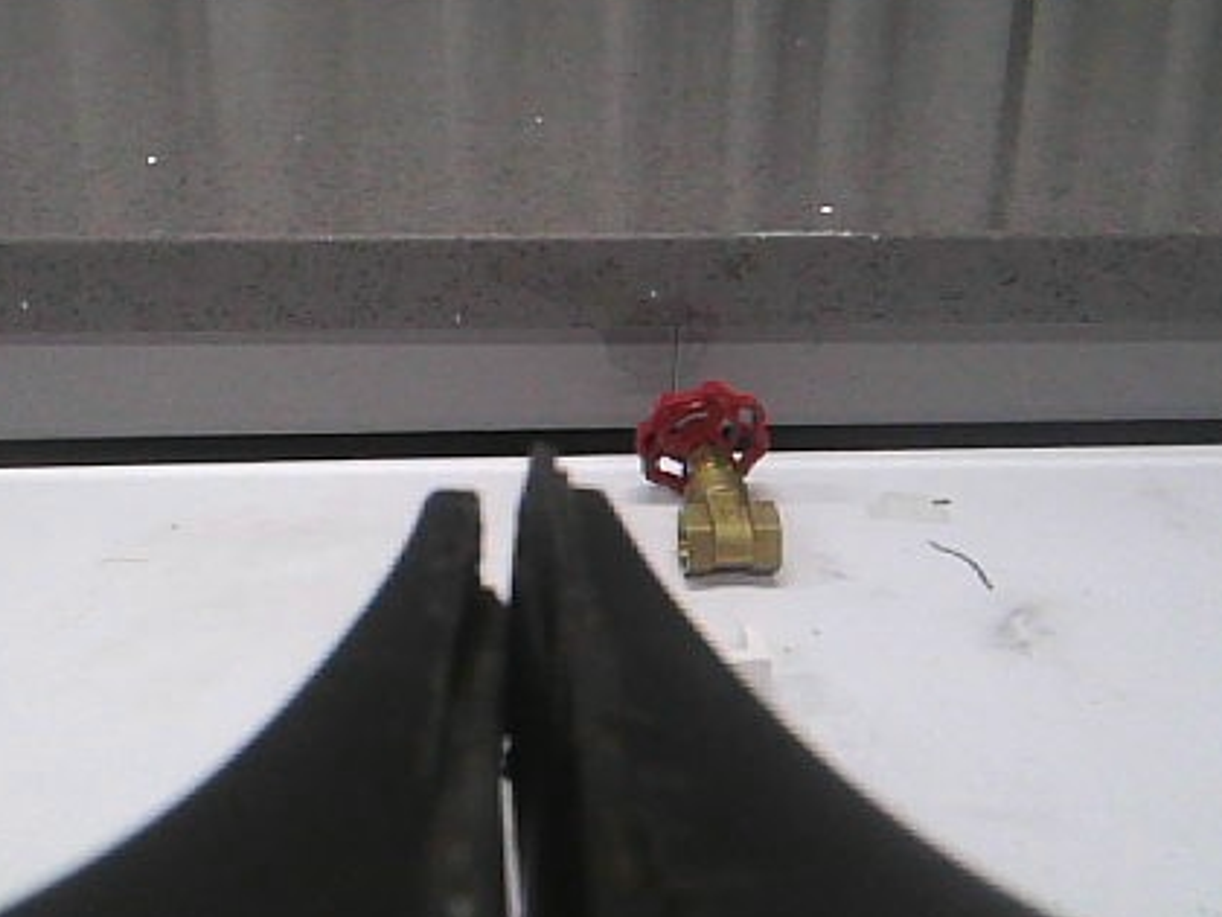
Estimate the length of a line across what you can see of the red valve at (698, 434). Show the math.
True size ≈ 5.0 cm
Edge pixels: (638, 452), (764, 416)
Apparent size = √((764 - 638)² + (452 - 416)²) = 131 px
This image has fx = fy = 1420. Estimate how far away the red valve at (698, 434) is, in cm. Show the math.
Distance = focal length × true size / apparent size = 1420 × 5.0 / 131 = 54.2 cm
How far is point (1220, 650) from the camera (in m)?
0.466
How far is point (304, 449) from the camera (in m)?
0.589
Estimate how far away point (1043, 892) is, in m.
0.366
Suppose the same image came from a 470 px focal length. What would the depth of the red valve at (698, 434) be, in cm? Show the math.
Distance = focal length × true size / apparent size = 470 × 5.0 / 131 = 17.9 cm
